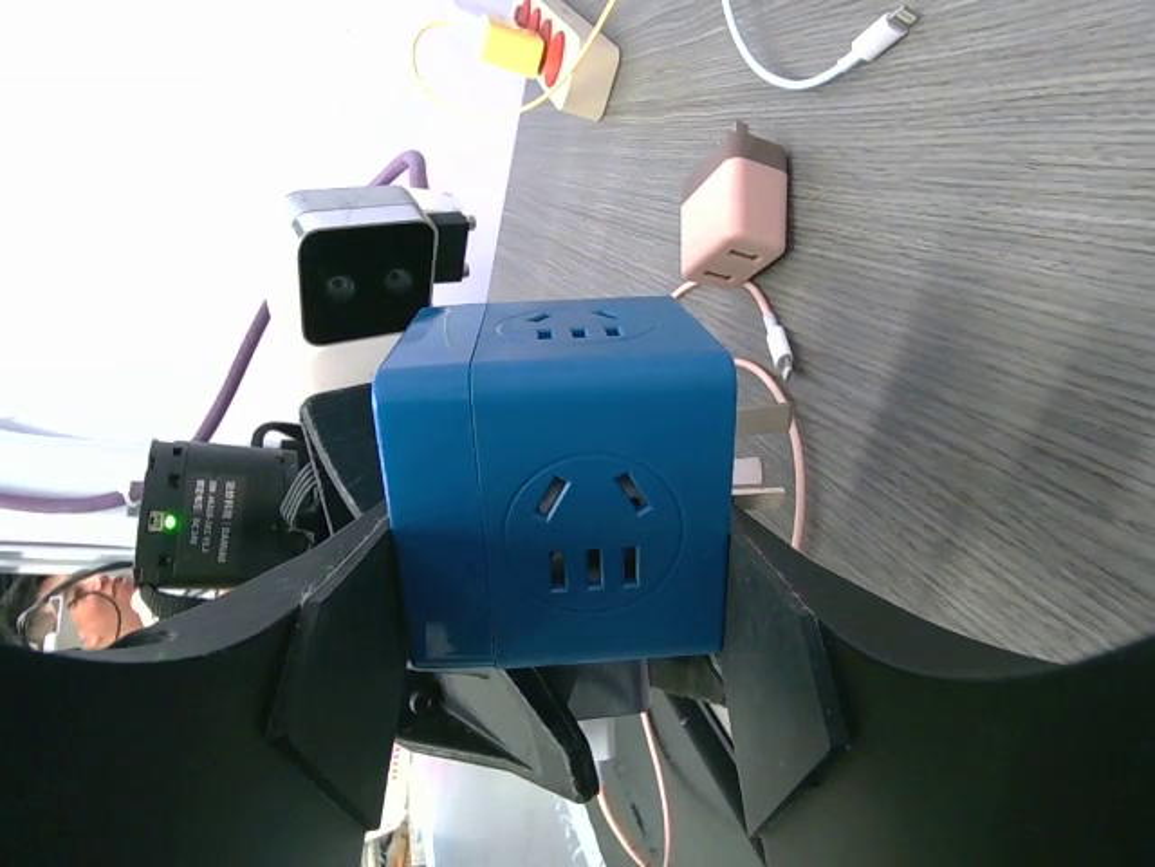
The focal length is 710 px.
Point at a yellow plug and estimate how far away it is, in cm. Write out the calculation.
Pixel: (515, 49)
Opposite edges: (483, 38), (541, 57)
Apparent size = √((541 − 483)² + (57 − 38)²) = 61 px
True size ≈ 4.2 cm
Distance from the camera = focal length × true size ÷ apparent size = 710 × 4.2 ÷ 61 = 48.9 cm
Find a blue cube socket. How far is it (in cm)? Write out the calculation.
Pixel: (554, 434)
Opposite edges: (387, 491), (731, 474)
Apparent size = √((731 − 387)² + (491 − 474)²) = 344 px
True size ≈ 5.7 cm
Distance from the camera = focal length × true size ÷ apparent size = 710 × 5.7 ÷ 344 = 11.8 cm
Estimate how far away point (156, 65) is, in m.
0.627
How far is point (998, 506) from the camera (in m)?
0.172
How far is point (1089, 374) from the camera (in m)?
0.154
